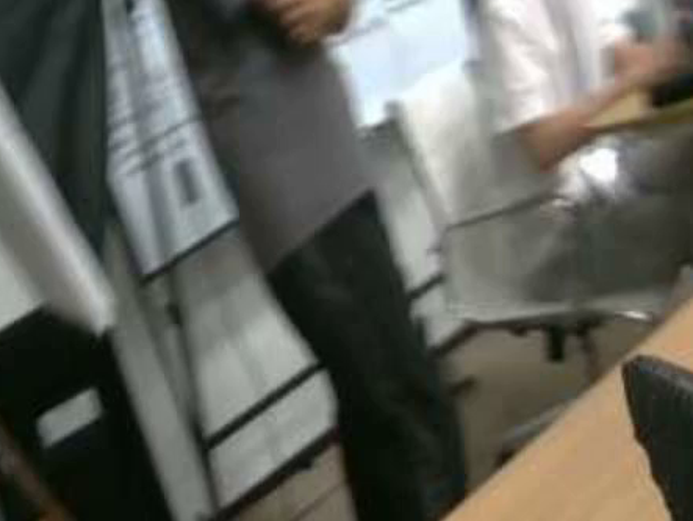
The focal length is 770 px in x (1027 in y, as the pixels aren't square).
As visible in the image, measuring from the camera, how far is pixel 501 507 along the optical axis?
0.63 meters

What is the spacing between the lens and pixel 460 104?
2007 millimetres

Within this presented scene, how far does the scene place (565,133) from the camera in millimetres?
1893

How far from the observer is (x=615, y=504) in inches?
23.05

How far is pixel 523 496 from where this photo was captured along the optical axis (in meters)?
0.63

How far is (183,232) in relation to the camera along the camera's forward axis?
2.56 meters

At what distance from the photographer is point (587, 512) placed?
0.59m

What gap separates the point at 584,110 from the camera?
73.72 inches
